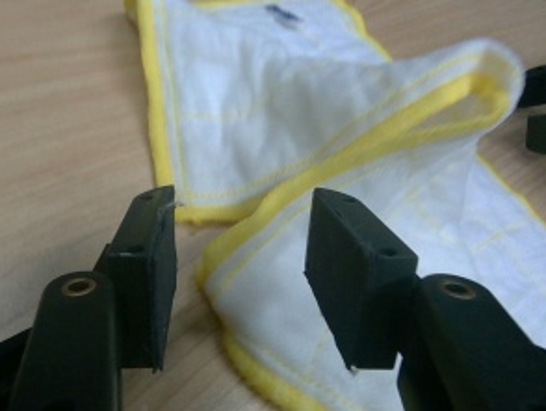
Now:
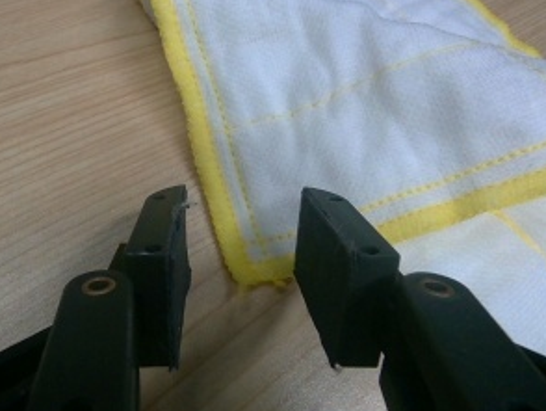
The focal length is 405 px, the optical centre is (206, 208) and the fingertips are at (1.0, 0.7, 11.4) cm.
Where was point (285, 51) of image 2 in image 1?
[225, 72]
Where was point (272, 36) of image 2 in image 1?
[218, 61]
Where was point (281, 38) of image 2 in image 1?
[224, 63]
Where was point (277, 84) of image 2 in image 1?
[217, 94]
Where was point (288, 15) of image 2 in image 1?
[232, 48]
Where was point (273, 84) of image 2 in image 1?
[214, 94]
